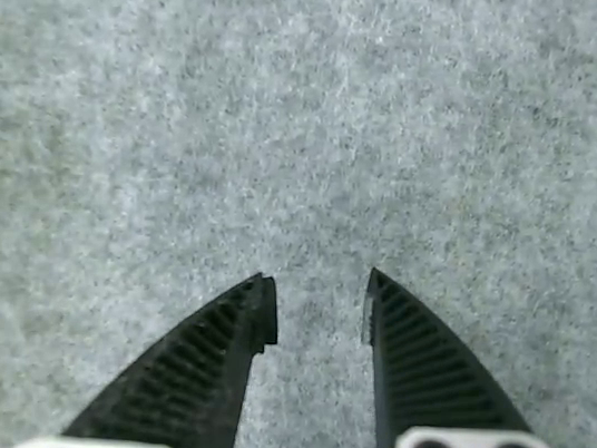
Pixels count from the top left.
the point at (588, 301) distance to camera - 148mm.
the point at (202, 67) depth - 128mm.
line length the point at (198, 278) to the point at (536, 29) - 113mm.
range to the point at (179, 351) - 98mm.
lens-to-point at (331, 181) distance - 136mm.
